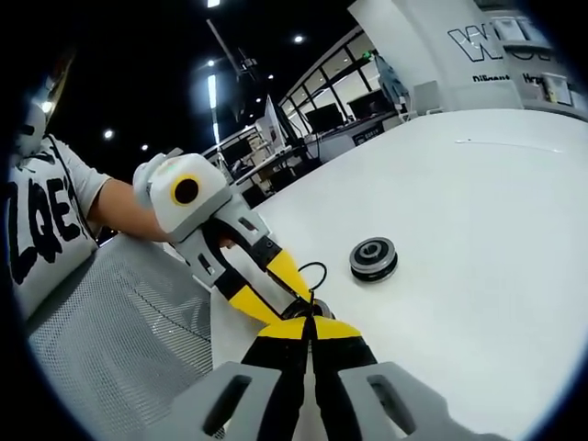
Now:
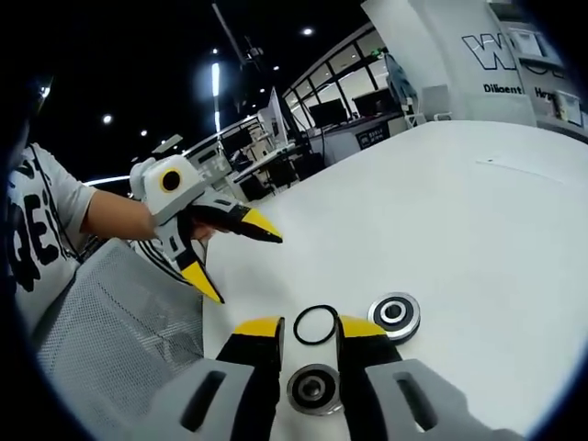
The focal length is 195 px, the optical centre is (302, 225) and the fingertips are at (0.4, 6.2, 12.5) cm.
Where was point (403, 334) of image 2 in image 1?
[379, 268]
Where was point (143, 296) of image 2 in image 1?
[155, 280]
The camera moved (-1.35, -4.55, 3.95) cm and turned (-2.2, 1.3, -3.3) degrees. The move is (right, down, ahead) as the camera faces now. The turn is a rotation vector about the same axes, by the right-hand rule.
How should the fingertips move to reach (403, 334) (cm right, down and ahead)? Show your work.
Same point in image 1: (379, 268)
Lens distortion: too large to triangulate
Depth by eye ~ 10.9 cm
Right of the camera ~ 7.2 cm
Down from the camera ~ 7.7 cm
From the fingertips = (right, down, depth) - fingertips = (7.2, 7.7, 10.9) - (0.4, 6.2, 12.5) = (6.8, 1.5, -1.6) cm
Would closing now pinch that exact spot? no
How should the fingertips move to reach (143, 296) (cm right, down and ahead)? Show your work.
Same point in image 1: (155, 280)
Lens distortion: too large to triangulate
Depth by eye ~ 19.1 cm
Right of the camera ~ -22.1 cm
Down from the camera ~ 9.9 cm
From the fingertips = (right, down, depth) - fingertips = (-22.1, 9.9, 19.1) - (0.4, 6.2, 12.5) = (-22.5, 3.7, 6.6) cm
Would closing now pinch that exact spot? no
